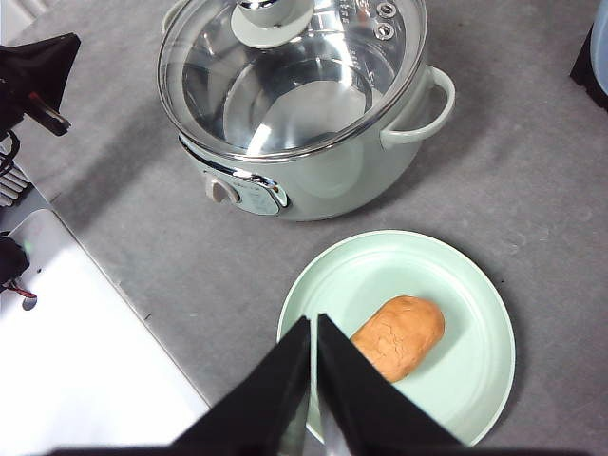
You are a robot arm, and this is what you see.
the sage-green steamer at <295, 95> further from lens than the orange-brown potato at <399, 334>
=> yes
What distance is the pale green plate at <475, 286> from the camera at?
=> Its depth is about 379 mm.
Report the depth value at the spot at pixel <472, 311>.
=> Roughly 382 mm from the viewpoint.
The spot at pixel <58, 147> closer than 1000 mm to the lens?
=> yes
